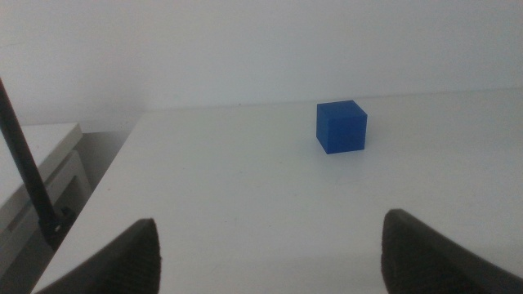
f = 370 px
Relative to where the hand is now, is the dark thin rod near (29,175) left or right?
left
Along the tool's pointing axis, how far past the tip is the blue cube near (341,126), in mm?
343 millimetres
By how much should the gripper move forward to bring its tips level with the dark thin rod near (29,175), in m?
0.31 metres
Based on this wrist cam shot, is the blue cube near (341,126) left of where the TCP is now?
no
